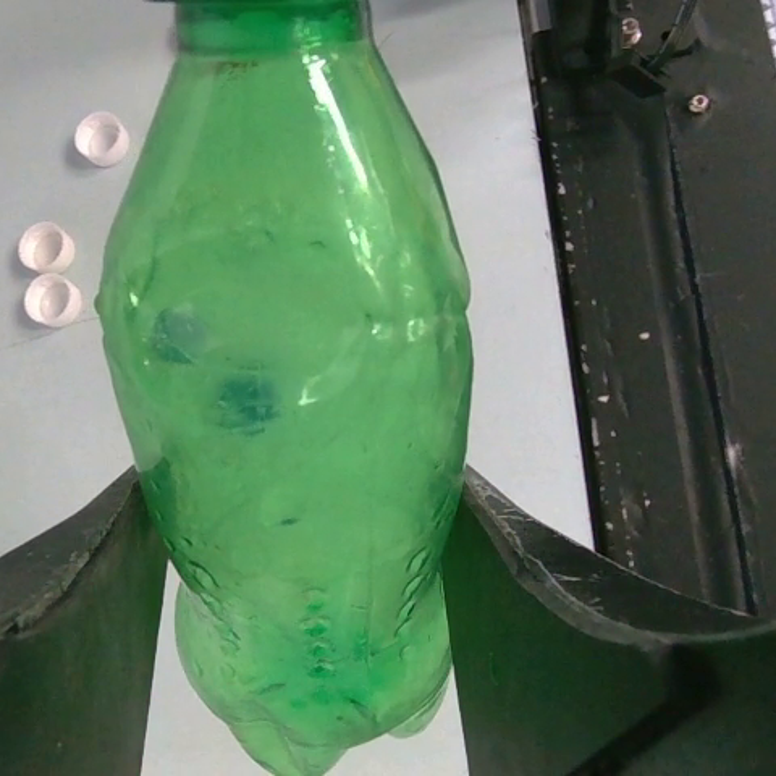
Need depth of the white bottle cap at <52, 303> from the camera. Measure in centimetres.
42.3 centimetres from the camera.
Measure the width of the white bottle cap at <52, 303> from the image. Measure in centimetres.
Around 3.7 centimetres, I'd say.
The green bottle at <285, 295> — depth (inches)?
Maybe 3.3 inches.
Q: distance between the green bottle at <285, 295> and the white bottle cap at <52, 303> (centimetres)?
About 37.8 centimetres.
